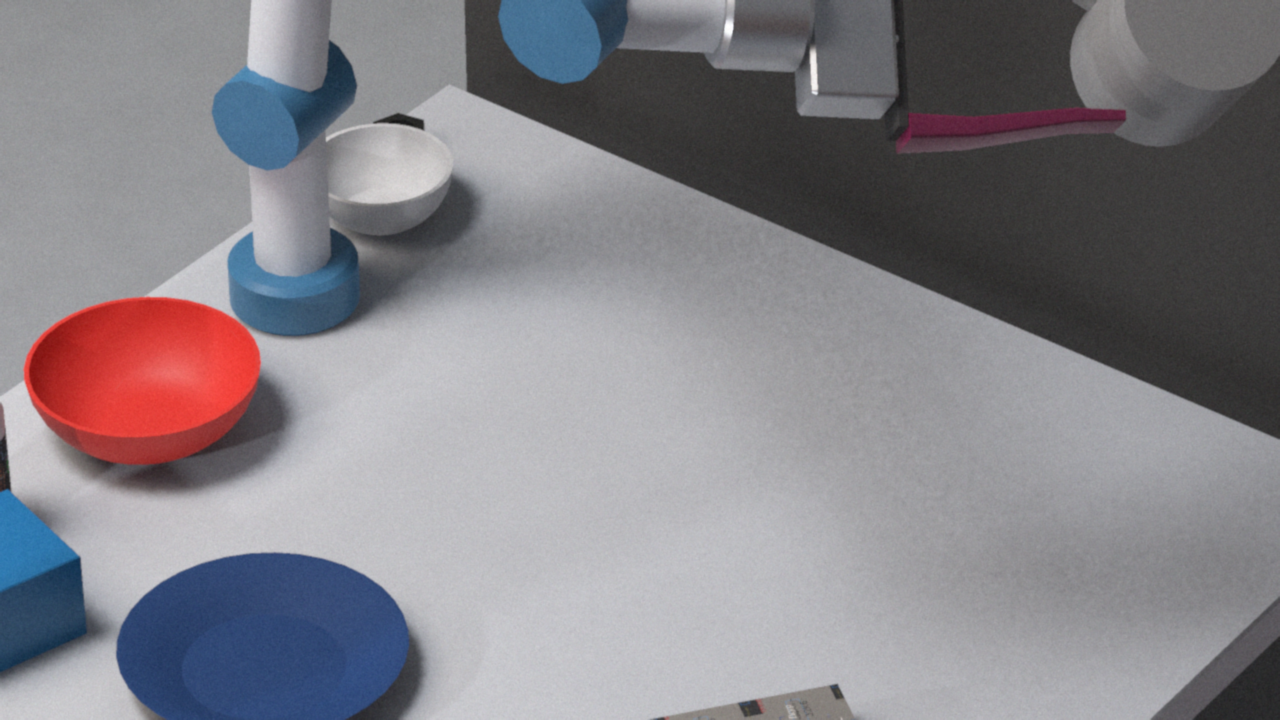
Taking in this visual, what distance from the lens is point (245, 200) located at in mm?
4639

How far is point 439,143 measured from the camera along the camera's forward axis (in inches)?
126.57

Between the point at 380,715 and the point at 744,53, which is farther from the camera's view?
the point at 380,715

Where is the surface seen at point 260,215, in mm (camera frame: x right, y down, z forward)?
(-225, -86, 3090)

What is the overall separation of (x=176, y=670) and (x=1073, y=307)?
61.8 centimetres

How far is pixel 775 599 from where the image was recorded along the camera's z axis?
291.5cm

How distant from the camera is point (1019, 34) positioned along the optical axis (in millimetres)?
3050

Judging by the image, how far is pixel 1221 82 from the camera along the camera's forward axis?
8.808 feet

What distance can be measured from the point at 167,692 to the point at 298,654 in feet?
0.264

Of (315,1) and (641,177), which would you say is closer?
(315,1)

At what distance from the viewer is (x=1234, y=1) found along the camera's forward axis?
2700 millimetres

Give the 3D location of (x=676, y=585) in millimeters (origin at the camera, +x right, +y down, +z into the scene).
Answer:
(21, 127, 2925)

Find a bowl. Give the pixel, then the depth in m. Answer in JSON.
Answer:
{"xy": [385, 177], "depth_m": 3.237}

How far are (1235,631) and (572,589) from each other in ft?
1.217

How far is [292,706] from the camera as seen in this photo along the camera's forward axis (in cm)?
283.5

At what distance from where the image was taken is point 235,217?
4618 millimetres

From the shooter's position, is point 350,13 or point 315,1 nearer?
point 315,1

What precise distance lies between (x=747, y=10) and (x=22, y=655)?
0.565m
